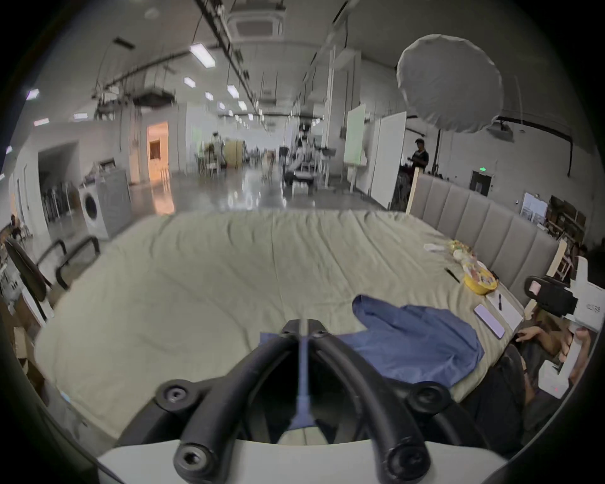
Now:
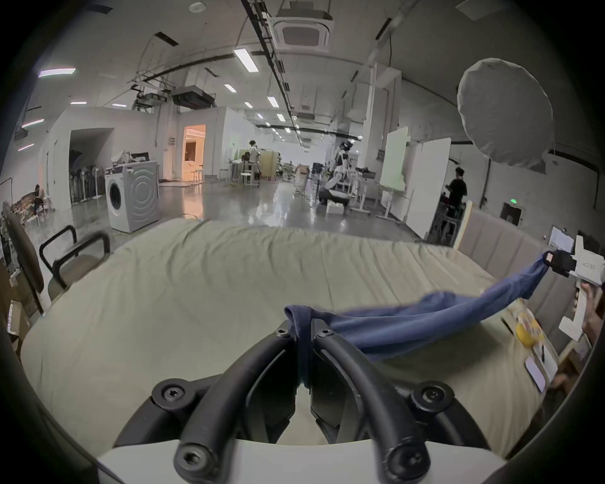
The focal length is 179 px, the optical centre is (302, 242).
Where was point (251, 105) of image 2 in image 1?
[212, 96]
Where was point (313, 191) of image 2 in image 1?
[280, 174]
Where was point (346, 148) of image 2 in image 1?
[305, 131]
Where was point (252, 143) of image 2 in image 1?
[216, 134]
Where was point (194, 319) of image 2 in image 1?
[173, 282]
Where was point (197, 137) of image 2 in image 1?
[160, 135]
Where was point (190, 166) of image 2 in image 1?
[156, 165]
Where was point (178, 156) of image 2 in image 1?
[143, 157]
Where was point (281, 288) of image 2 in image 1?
[236, 254]
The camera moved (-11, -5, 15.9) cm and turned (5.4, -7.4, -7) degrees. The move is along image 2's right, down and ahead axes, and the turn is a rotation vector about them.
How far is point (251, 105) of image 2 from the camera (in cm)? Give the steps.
Match in image 1: (212, 96)
Lens distortion: too large to triangulate
Estimated depth ≈ 577.6 cm
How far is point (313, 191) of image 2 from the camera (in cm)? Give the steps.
Match in image 1: (280, 174)
Lens distortion: small
Without the rotation = (280, 174) rotated by (-5.4, 7.4, 7) degrees = (311, 192)
Parallax in x = 311 - 313 = -2 px, too small to triangulate
Estimated depth ≈ 528.7 cm
